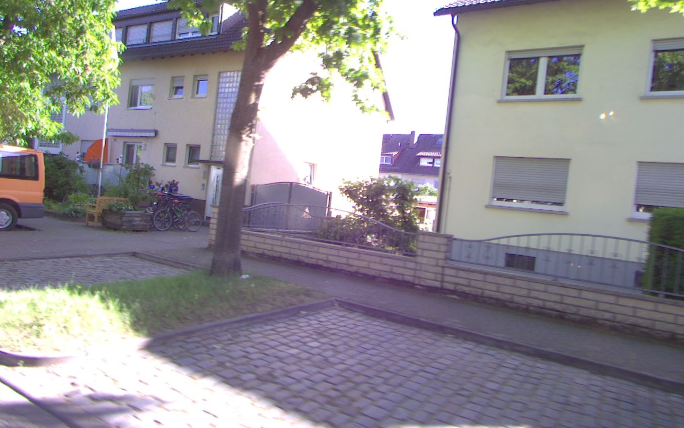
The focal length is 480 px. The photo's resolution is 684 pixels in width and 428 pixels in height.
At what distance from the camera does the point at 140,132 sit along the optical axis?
842 inches

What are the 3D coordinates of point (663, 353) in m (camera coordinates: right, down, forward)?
(4.27, 1.77, 6.24)

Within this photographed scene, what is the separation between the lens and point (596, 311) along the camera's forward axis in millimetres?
7285

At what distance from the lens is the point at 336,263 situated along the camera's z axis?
388 inches

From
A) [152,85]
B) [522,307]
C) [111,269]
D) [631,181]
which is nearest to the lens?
[522,307]

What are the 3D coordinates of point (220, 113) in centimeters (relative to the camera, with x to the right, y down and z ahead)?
(-484, -386, 1932)

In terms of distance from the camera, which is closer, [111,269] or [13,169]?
[111,269]

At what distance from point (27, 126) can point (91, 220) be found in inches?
131

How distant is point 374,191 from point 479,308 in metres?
7.68

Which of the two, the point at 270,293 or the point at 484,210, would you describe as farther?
the point at 484,210

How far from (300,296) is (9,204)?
899 cm

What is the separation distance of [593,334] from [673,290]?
54.7 inches

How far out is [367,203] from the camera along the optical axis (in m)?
15.0

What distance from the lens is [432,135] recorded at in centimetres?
6204

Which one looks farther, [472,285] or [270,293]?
[472,285]

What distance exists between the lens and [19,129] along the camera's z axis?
528 inches

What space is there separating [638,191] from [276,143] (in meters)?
12.6

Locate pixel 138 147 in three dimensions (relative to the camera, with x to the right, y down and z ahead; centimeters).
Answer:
(-926, -289, 2215)

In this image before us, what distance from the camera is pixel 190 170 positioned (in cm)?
1984

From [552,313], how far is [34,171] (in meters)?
12.1

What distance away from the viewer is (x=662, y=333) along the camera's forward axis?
268 inches

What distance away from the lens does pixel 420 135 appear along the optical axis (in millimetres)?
62852

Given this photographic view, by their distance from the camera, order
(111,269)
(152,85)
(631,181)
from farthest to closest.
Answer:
(152,85), (631,181), (111,269)
